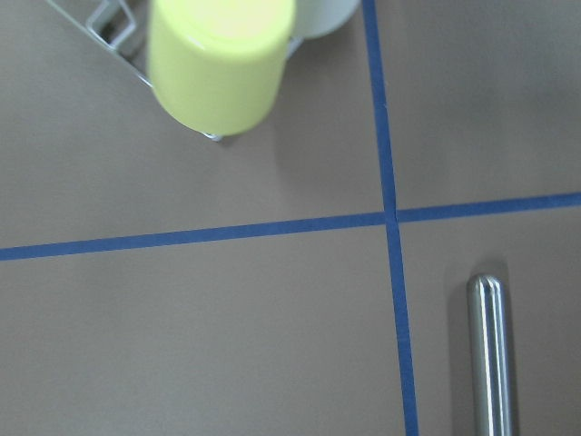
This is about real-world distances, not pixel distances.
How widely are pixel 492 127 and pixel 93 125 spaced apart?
0.310 metres

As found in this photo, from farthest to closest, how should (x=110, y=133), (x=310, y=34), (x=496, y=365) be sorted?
(x=110, y=133)
(x=496, y=365)
(x=310, y=34)

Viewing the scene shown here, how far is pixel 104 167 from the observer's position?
0.338 m

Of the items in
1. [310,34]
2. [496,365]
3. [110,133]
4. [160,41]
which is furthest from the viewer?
[110,133]

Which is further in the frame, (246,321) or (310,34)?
(246,321)

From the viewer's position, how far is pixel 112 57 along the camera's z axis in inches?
13.26

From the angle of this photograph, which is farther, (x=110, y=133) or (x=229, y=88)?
(x=110, y=133)

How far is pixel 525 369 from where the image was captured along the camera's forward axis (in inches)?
12.44

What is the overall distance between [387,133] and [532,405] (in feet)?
0.763

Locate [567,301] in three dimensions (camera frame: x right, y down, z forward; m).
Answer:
(0.206, 0.060, 0.314)

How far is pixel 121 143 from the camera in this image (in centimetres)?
33.7

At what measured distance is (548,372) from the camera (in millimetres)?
315

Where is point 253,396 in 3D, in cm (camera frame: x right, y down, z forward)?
(-2.9, 13.8, 33.2)

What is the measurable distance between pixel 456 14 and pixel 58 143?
0.326 m

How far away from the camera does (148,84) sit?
333 millimetres

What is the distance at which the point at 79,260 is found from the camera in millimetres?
341

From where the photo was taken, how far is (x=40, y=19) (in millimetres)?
340

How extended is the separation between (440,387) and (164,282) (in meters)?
0.228

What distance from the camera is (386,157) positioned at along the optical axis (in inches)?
12.68

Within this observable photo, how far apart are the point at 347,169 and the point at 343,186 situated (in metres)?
0.014

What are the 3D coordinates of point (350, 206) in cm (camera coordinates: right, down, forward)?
(4.6, -1.1, 32.4)

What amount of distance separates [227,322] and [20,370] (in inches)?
6.99
